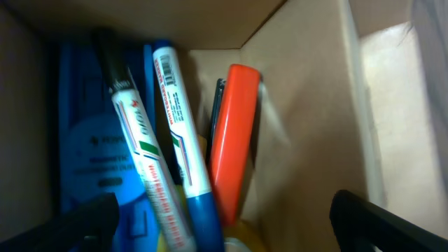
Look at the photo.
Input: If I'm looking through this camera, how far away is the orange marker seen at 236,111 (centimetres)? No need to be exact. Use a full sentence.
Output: Along the camera's viewing axis, the orange marker seen at 236,111 is 14 cm out.
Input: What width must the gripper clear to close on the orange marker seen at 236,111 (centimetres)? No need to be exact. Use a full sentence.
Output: To fit around the orange marker seen at 236,111, the fingers should spread 2 cm.
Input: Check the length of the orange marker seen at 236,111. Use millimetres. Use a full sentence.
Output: Measured end to end, the orange marker seen at 236,111 is approximately 89 mm.
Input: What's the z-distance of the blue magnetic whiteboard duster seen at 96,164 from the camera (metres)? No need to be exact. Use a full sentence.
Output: The z-distance from the camera to the blue magnetic whiteboard duster seen at 96,164 is 0.13 m.
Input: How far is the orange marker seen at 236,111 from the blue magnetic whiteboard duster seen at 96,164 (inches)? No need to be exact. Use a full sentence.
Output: The Euclidean distance from the orange marker seen at 236,111 to the blue magnetic whiteboard duster seen at 96,164 measures 3 in.
